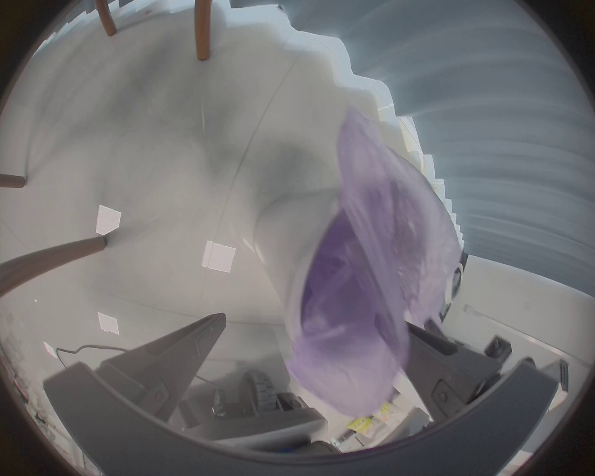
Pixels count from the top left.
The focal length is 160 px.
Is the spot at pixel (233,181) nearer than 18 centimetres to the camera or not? No
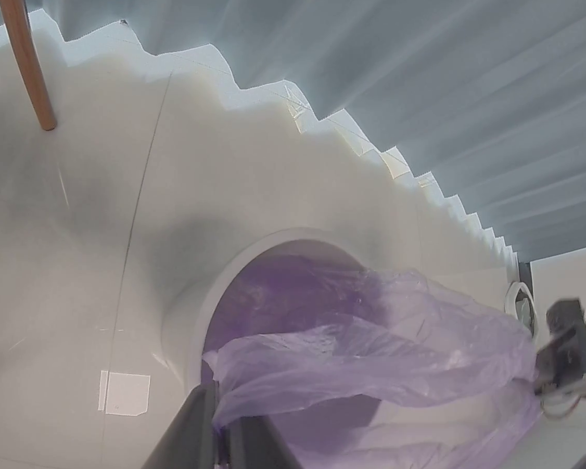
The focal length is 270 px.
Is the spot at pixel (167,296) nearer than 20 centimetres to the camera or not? No
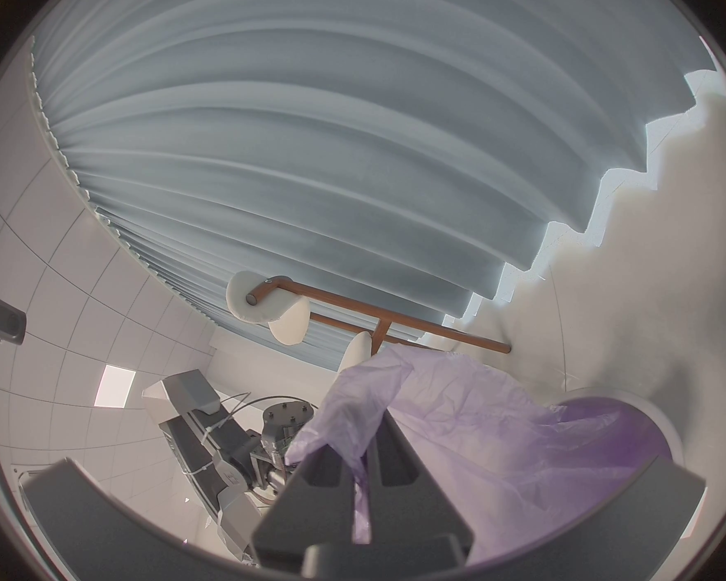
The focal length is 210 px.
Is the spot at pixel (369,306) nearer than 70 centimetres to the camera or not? Yes
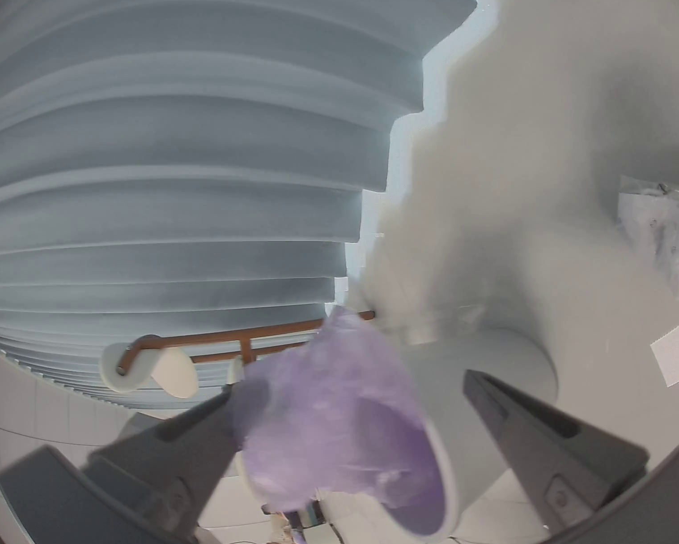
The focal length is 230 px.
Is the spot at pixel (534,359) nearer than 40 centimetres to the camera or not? Yes
